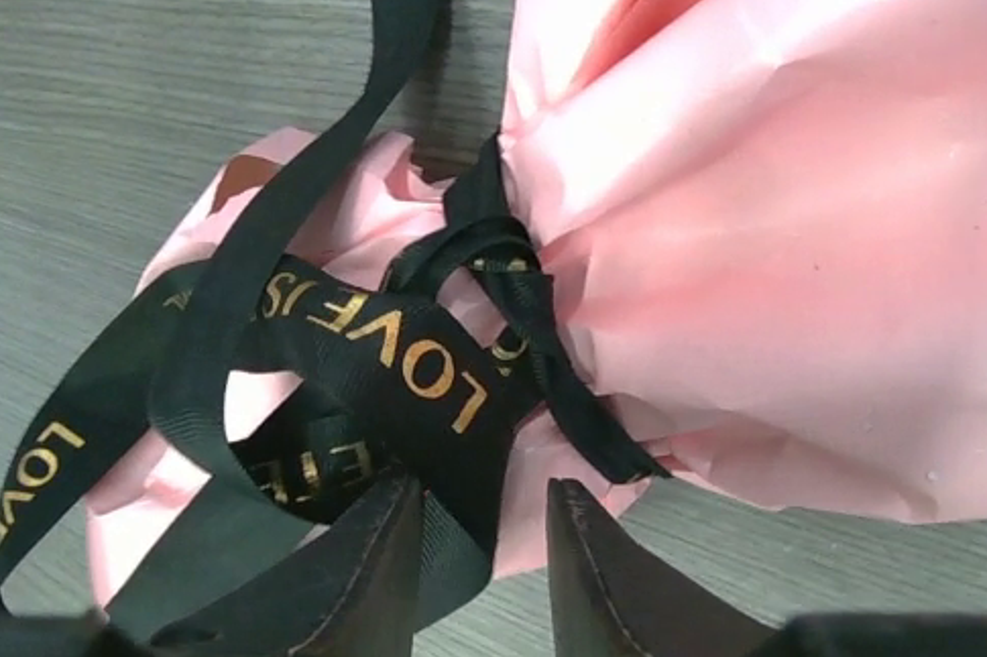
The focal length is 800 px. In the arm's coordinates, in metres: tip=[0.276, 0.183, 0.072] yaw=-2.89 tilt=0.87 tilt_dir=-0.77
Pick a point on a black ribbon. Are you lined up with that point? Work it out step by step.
Black ribbon: at (414, 371)
Spot straight below the gripper: (480, 495)
Gap right in the image ≈ -0.005 m
Gap up in the image ≈ 0.024 m
Image right, in the arm's axes = (cos(yaw), sin(yaw)) = (cos(-2.89), sin(-2.89)) = (-0.969, -0.249)
Image up, in the arm's axes = (-sin(yaw), cos(yaw)) = (0.249, -0.969)
Move = gap right × image right + gap up × image up = -0.005 × (-0.969, -0.249) + 0.024 × (0.249, -0.969) = (0.011, -0.022) m
Target = tip + move = (0.276, 0.183) + (0.011, -0.022) = (0.287, 0.161) m
Distance to move = √(0.011² + (-0.022)²) = 0.025 m
Lined up (within 0.02 m)? 0.025 ≥ 0.02, so no
